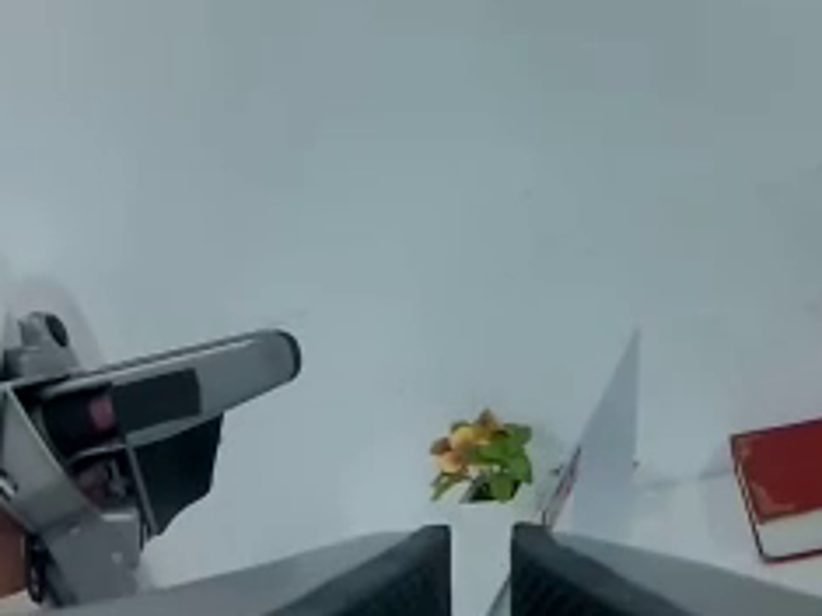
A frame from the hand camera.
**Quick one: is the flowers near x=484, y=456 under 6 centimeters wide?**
no

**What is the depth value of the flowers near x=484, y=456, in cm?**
53.9 centimeters

